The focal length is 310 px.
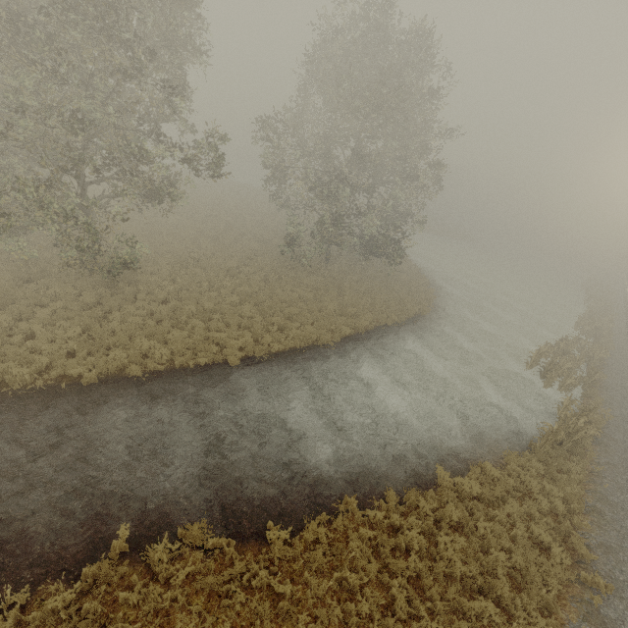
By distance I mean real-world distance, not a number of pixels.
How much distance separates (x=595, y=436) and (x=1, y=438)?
23.6 m

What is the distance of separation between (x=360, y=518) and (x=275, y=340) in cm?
906

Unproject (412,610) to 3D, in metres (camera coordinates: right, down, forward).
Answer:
(2.37, 7.15, 7.56)

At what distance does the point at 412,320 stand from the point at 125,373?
18102mm

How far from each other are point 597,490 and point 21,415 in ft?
67.0

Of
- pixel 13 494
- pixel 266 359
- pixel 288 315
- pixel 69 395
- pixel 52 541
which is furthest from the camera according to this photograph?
pixel 288 315

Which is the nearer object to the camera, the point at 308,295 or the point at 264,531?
the point at 264,531

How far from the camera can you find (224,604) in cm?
700

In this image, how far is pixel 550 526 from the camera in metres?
10.6

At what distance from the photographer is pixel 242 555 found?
304 inches

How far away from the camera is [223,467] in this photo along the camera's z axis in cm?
986

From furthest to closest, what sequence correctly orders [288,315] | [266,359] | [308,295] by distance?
[308,295]
[288,315]
[266,359]

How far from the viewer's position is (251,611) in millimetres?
7039

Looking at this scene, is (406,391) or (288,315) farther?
(288,315)

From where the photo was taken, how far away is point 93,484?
28.1 feet

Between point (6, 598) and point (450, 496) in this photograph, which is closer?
point (6, 598)

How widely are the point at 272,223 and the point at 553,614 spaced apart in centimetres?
3412

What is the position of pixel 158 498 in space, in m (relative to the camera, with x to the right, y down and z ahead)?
(-4.27, 5.08, 8.62)

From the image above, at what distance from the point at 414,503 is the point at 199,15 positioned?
71.5 ft

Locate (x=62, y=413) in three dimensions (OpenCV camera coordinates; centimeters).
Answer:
(-810, 320, 1010)
